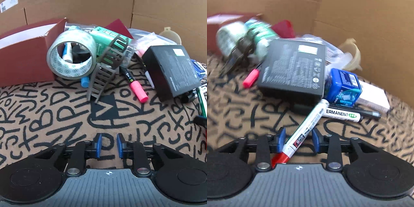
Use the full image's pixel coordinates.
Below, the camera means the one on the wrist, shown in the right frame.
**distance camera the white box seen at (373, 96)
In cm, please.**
The camera is 25.0 cm from the white box seen at (373, 96).

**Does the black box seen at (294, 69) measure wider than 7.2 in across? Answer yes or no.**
no

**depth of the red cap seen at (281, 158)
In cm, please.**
Looks like 11.3 cm.

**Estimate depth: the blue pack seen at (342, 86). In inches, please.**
7.5 in from the camera.

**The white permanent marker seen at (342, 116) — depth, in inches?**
That's 7.7 in.

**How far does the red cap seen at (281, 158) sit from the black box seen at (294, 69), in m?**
They're about 0.127 m apart.

